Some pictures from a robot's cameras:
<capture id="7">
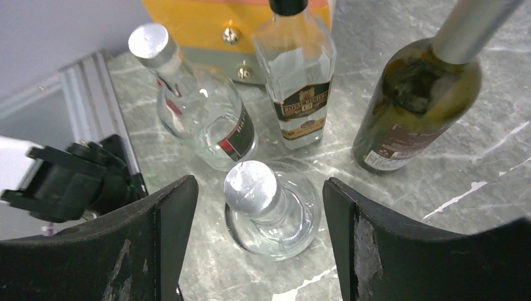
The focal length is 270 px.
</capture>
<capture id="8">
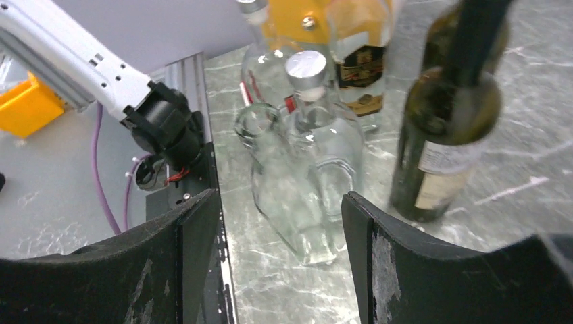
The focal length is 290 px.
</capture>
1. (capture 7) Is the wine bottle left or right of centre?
right
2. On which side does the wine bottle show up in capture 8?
right
